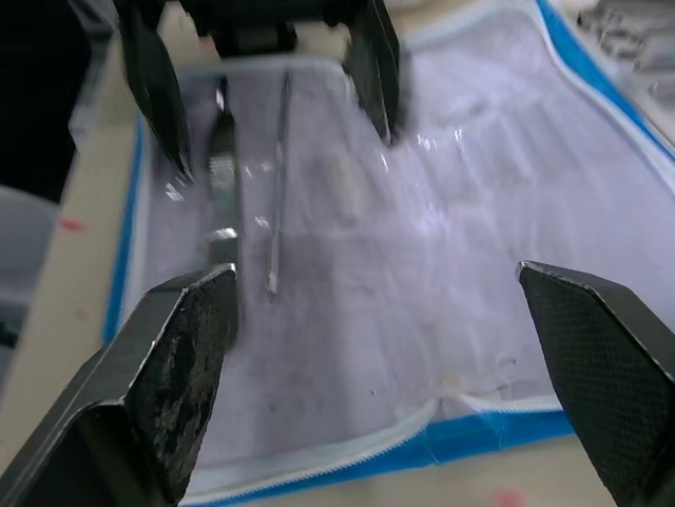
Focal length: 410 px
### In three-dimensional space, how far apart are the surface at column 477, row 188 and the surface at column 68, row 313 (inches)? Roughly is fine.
6in

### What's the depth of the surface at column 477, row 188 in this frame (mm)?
145mm

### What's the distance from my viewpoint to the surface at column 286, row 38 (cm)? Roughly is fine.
19cm

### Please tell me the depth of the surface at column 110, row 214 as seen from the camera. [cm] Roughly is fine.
15cm

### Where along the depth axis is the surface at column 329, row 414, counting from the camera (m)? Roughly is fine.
0.11m

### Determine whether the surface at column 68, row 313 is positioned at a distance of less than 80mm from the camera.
no

